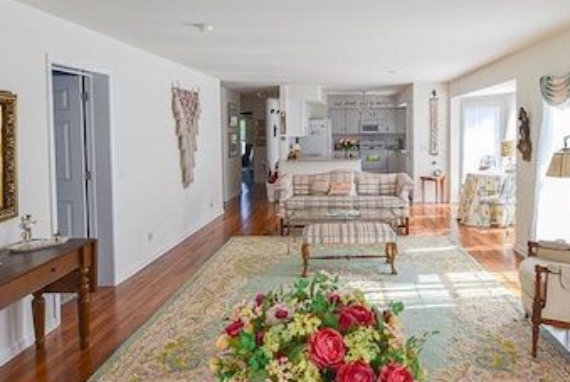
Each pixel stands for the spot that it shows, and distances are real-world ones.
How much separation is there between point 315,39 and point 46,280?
3130mm

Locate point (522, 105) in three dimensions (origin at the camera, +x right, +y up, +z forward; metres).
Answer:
(2.90, 1.06, 5.19)

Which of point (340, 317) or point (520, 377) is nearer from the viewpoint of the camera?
point (340, 317)

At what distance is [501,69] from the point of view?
19.2 feet

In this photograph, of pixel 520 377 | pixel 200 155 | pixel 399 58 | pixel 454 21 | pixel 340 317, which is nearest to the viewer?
pixel 340 317

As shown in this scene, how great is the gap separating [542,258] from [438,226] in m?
3.30

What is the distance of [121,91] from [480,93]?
578cm

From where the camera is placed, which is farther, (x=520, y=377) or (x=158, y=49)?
(x=158, y=49)

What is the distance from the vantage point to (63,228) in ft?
15.3

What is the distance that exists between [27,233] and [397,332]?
2872mm

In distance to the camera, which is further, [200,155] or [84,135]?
[200,155]

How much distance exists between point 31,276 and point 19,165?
0.95 metres

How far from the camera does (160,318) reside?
13.0 feet

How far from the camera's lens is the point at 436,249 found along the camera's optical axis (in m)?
5.61

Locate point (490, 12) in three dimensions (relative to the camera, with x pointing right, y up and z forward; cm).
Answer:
(164, 142, 333)

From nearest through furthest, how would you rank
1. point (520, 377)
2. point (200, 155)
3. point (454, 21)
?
point (520, 377) → point (454, 21) → point (200, 155)

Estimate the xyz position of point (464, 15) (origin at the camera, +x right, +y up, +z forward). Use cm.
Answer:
(148, 144, 345)

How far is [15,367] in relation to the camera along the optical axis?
3.31 meters

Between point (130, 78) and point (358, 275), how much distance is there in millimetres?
3271

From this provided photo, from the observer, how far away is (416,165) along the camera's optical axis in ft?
29.6

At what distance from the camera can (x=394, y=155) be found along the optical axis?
11391 mm

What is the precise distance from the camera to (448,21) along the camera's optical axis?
11.9 feet

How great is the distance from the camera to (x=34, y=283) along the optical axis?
2963mm
